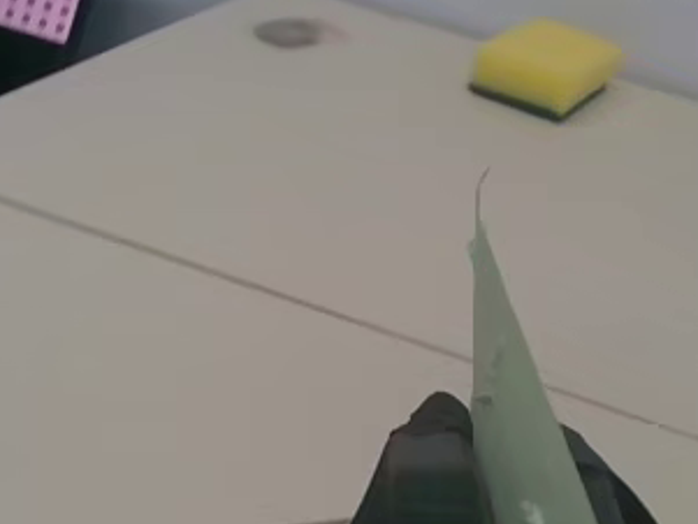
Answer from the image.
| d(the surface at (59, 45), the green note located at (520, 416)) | 759 millimetres |
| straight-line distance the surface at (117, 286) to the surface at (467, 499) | 314 millimetres |
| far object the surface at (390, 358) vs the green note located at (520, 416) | The surface at (390, 358) |
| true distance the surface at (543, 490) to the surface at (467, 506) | 6 millimetres |
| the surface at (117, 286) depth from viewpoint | 367 millimetres |
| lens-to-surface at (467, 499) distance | 70 millimetres |
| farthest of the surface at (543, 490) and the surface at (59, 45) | The surface at (59, 45) |
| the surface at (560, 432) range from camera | 72 millimetres |
